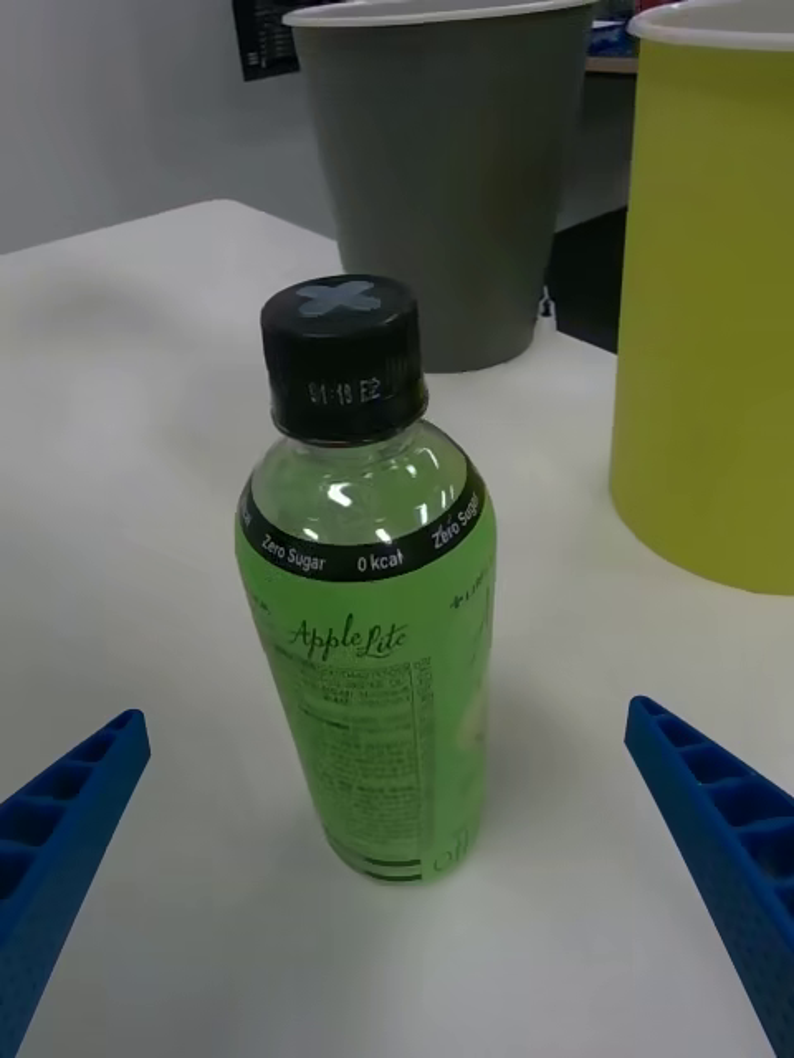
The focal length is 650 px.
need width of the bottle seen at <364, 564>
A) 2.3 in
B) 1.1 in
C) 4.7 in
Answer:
A
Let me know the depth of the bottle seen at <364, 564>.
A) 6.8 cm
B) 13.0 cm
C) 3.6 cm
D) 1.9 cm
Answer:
B
